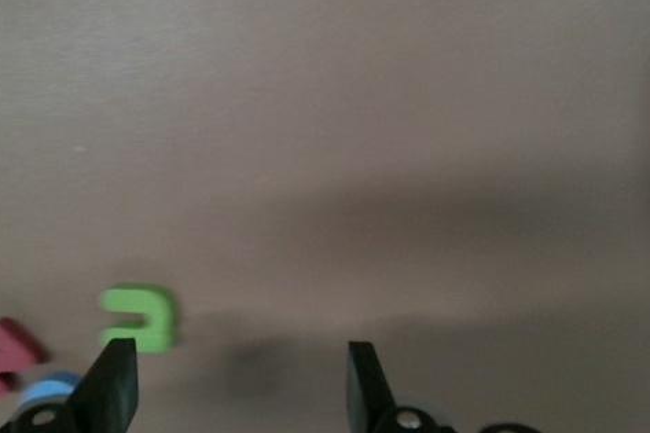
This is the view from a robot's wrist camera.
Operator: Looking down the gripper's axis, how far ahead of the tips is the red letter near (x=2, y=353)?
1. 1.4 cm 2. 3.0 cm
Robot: 2
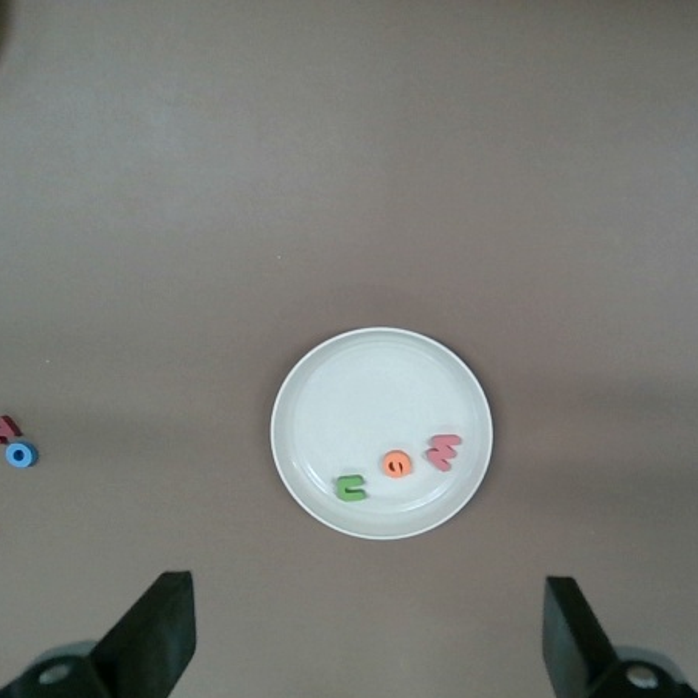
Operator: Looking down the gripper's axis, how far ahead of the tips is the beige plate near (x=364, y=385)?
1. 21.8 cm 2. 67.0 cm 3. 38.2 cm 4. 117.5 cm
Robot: 3
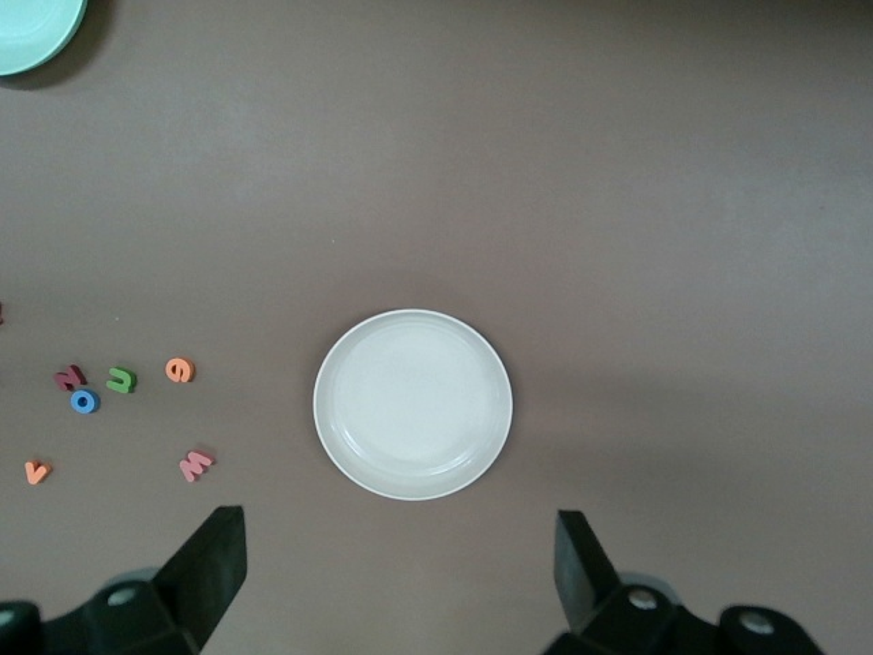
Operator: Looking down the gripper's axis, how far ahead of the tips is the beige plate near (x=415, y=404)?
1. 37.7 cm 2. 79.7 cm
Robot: 1
